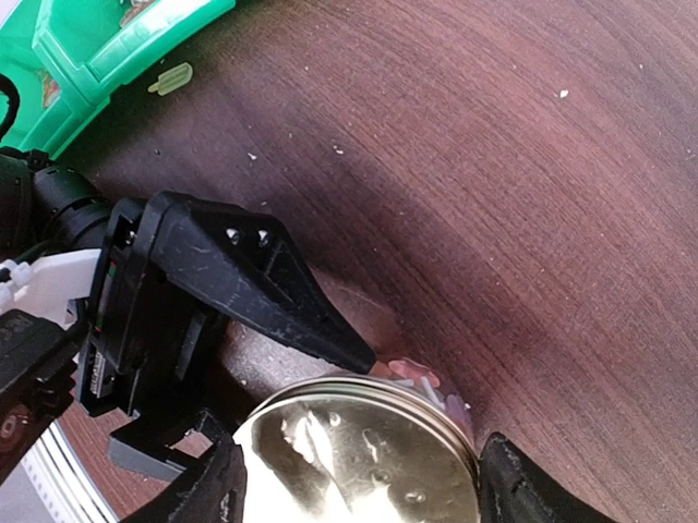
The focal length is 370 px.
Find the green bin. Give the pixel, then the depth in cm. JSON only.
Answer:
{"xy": [98, 60], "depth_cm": 17.1}

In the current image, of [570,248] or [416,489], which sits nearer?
[416,489]

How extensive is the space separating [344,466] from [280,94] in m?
0.18

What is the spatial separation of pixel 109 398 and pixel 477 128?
0.21m

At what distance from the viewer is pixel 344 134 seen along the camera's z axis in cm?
17.2

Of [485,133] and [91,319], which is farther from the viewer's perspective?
[485,133]

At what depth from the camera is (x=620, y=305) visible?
0.13 m

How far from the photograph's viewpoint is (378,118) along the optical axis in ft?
0.55

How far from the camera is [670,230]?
0.13 meters

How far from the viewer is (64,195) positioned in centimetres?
14.5

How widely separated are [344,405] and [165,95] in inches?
8.77

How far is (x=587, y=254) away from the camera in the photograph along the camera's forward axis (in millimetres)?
140

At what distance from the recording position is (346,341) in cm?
11.8

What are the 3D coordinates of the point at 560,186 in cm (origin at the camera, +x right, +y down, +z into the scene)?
(9.1, -3.2, 14.4)

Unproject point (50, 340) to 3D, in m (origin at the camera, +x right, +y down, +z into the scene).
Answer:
(-0.085, 0.023, 0.077)

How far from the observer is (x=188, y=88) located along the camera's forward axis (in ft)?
0.66

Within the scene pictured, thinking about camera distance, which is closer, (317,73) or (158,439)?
(158,439)

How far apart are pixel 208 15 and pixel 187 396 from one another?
0.22m
